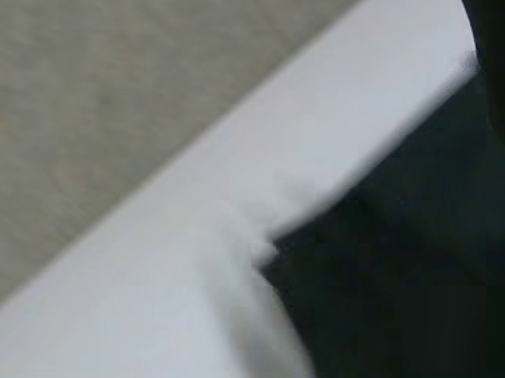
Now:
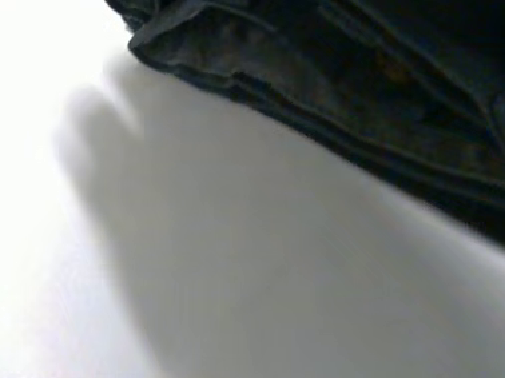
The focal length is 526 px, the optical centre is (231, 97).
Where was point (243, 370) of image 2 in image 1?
out of view
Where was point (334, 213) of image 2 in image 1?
out of view
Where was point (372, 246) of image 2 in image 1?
out of view
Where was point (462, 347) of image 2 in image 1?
out of view
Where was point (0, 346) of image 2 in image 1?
out of view
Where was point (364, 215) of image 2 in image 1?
out of view
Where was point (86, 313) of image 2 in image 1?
out of view
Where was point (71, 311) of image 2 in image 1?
out of view
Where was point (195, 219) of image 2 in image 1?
out of view
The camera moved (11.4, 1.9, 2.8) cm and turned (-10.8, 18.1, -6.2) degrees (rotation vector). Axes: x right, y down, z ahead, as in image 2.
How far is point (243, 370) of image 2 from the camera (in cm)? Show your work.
Match in image 1: out of view, so can't triangulate
Depth by eye ≈ 20.5 cm
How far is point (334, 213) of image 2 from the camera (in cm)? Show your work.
Match in image 1: out of view, so can't triangulate
Depth by eye ≈ 24.4 cm
